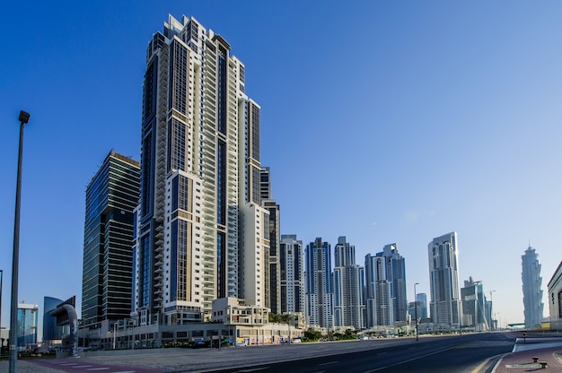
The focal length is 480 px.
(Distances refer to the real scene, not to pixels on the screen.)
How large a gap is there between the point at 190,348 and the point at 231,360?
42148 mm

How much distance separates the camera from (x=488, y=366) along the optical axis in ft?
88.0

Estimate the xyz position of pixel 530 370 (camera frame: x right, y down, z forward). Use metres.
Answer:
(11.21, 8.30, 21.66)

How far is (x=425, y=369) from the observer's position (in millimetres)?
25469

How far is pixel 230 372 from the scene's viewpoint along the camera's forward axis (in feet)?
84.9

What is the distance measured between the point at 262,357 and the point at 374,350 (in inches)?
800

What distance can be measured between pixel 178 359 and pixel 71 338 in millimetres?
20943

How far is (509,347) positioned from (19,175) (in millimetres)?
48025

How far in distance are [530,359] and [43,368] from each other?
3210 centimetres

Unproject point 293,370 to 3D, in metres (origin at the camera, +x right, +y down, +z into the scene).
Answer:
(0.66, 10.07, 26.25)

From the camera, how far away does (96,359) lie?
4619cm

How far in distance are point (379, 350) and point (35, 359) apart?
122 feet

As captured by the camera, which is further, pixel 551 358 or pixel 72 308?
pixel 72 308

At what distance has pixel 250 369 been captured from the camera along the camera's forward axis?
2742 centimetres

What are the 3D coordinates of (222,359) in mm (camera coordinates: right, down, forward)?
(-4350, 12851, 35594)

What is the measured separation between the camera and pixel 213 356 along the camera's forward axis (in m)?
42.0

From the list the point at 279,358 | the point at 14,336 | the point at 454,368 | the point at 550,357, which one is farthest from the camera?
the point at 279,358

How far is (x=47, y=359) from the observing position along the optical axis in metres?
50.8

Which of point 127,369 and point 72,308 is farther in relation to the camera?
point 72,308

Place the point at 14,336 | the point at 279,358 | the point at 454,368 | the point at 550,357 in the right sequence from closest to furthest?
the point at 14,336 < the point at 454,368 < the point at 550,357 < the point at 279,358

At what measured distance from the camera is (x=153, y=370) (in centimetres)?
2767

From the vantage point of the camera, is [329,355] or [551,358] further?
[329,355]

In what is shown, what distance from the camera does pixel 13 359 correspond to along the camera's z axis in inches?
671
